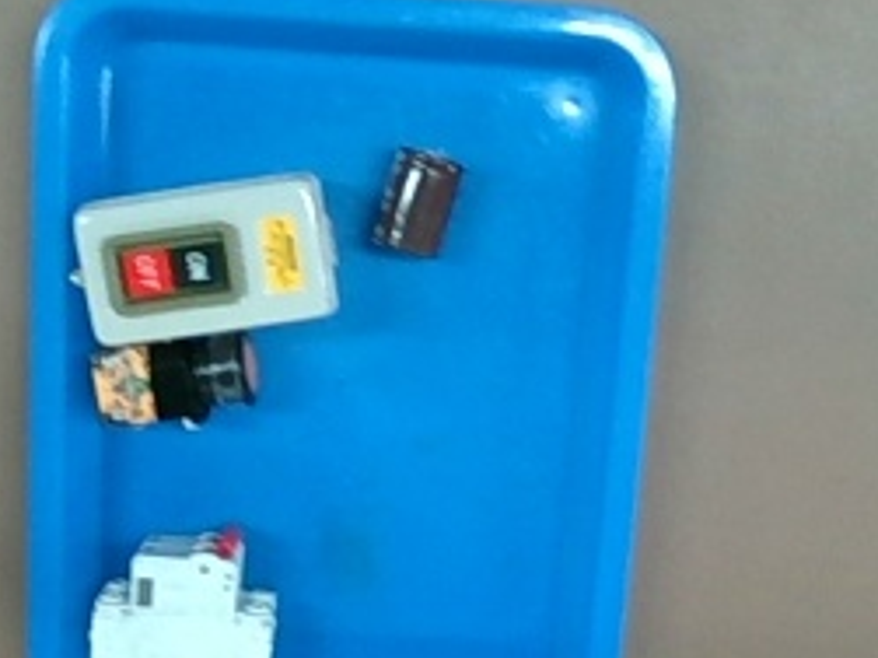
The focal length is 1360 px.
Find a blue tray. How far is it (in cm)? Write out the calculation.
Position in the image: (432, 470)
Endpoints: (32, 352), (646, 391)
Size in pixels = √((646 - 32)² + (391 - 352)²) = 615 px
Physical size ≈ 26.2 cm
Depth = focal length · physical size / size in pixels = 1360 · 26.2 / 615 = 57.9 cm
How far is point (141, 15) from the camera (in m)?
0.554
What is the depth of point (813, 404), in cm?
61.5
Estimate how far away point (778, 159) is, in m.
0.591
